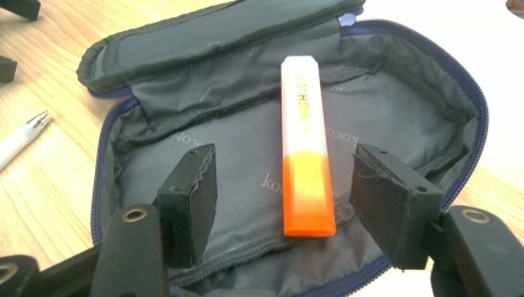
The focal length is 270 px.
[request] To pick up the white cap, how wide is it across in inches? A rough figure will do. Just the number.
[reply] 1
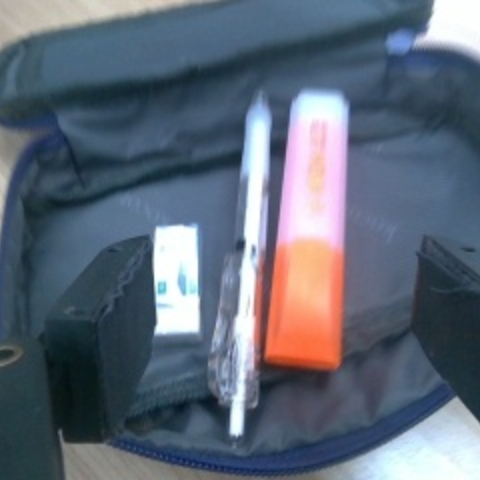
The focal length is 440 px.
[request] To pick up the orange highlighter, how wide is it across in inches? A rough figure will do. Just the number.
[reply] 1
